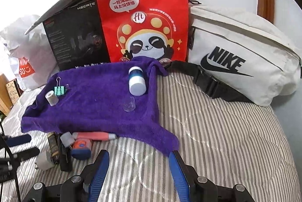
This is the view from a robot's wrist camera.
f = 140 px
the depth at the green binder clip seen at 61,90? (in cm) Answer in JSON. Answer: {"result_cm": 34}
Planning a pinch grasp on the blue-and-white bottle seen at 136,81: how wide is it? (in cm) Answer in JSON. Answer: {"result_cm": 4}
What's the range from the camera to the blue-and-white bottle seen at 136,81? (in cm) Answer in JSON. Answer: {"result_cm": 27}
